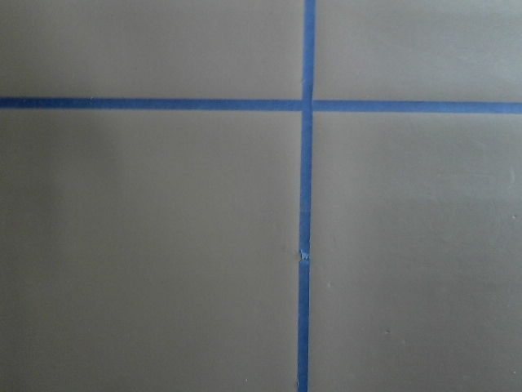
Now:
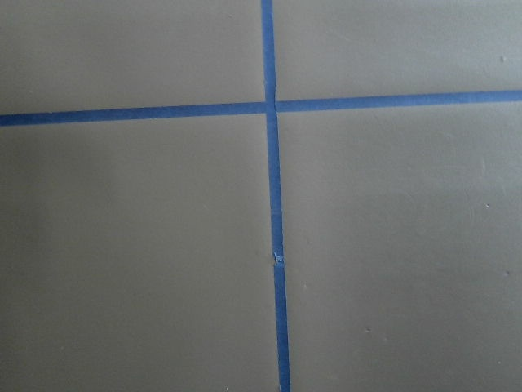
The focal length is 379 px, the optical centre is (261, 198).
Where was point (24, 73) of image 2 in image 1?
[65, 57]
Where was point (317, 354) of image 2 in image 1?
[336, 352]
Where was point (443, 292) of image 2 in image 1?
[464, 299]
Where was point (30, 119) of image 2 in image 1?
[69, 103]
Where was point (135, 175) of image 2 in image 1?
[169, 165]
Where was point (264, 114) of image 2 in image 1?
[300, 112]
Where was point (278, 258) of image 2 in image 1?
[304, 255]
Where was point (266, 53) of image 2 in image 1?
[305, 52]
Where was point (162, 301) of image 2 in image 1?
[187, 291]
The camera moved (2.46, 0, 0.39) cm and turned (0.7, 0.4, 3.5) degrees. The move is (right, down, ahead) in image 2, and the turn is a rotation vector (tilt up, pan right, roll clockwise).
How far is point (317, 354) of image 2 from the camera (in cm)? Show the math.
Same point in image 1: (336, 352)
Lens distortion: small
Without the rotation = (336, 352) rotated by (-0.7, -0.4, -3.5) degrees = (343, 352)
Parallax in x = 343 - 317 = 26 px
Pixels from centre = 343 - 261 = 82 px
Depth = (focal length * move right - pixels from centre * move ahead) / parallax = (379 * 2.46 - 82 * 0.39) / 26 = (932.34 - 31.98) / 26 = 900.36 / 26 = 34.6 cm
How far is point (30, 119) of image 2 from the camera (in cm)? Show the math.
Same point in image 1: (69, 103)
Lens distortion: small
Without the rotation = (69, 103) rotated by (-0.7, -0.4, -3.5) degrees = (61, 120)
Parallax in x = 61 - 30 = 31 px
Pixels from centre = 61 - 261 = -200 px
Depth = (focal length * move right - pixels from centre * move ahead) / parallax = (379 * 2.46 - (-200) * 0.39) / 31 = (932.34 - (-78)) / 31 = 1010.34 / 31 = 32.6 cm
